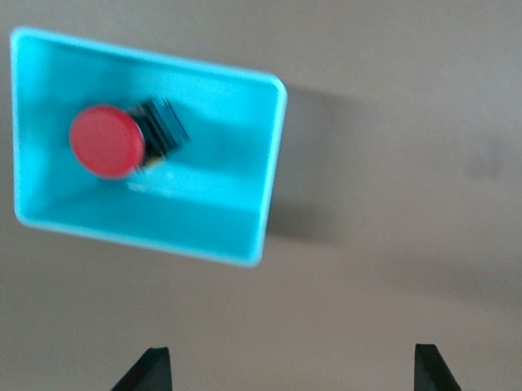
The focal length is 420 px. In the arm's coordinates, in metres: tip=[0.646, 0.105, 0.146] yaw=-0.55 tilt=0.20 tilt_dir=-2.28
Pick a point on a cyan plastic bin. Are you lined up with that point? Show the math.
Cyan plastic bin: pixel (198, 204)
Where the gripper would land: (314, 223)
Offset right in the picture ≈ -0.085 m
Offset up in the picture ≈ 0.017 m
Picture right, in the arm's axes = (cos(yaw), sin(yaw)) = (cos(-0.55), sin(-0.55)) = (0.853, -0.523)
Picture up, in the arm's axes = (-sin(yaw), cos(yaw)) = (0.523, 0.853)
Move = offset right × picture right + offset up × picture up = -0.085 × (0.853, -0.523) + 0.017 × (0.523, 0.853) = (-0.064, 0.059) m
Target = tip + move = (0.646, 0.105) + (-0.064, 0.059) = (0.582, 0.164) m
Distance to move = √((-0.064)² + 0.059²) = 0.087 m
Lined up (within 0.02 m)? 0.087 ≥ 0.02, so no
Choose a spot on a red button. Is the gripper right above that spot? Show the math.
Red button: pixel (106, 138)
Where the gripper would land: (314, 223)
Offset right in the picture ≈ -0.104 m
Offset up in the picture ≈ 0.077 m
Picture right, in the arm's axes = (cos(yaw), sin(yaw)) = (cos(-0.55), sin(-0.55)) = (0.853, -0.523)
Picture up, in the arm's axes = (-sin(yaw), cos(yaw)) = (0.523, 0.853)
Move = offset right × picture right + offset up × picture up = -0.104 × (0.853, -0.523) + 0.077 × (0.523, 0.853) = (-0.048, 0.120) m
Target = tip + move = (0.646, 0.105) + (-0.048, 0.120) = (0.598, 0.225) m
Distance to move = √((-0.048)² + 0.120²) = 0.129 m
Lined up (within 0.02 m)? 0.129 ≥ 0.02, so no
